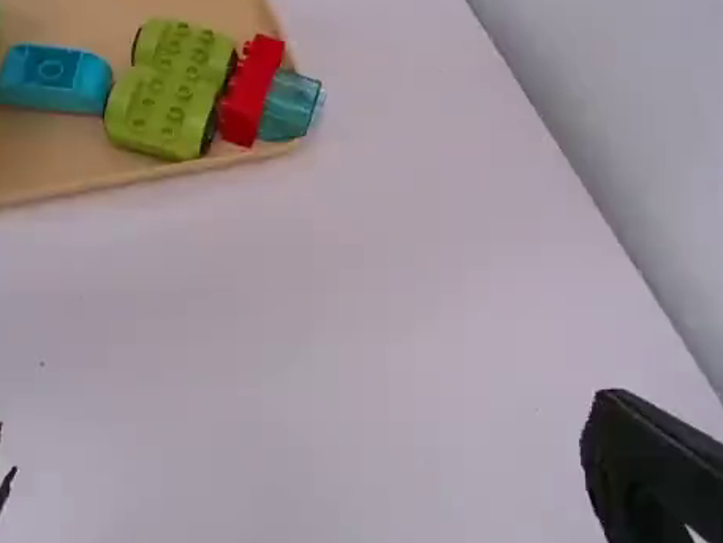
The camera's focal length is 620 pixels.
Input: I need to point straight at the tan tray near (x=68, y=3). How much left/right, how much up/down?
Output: Needs 149 mm to the left and 11 mm up to point at the tan tray.
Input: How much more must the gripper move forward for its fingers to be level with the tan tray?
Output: 355 mm more.
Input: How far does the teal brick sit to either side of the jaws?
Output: Maybe 1 mm to the left.
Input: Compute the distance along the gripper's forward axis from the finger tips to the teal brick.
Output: 282 mm in the pointing direction.
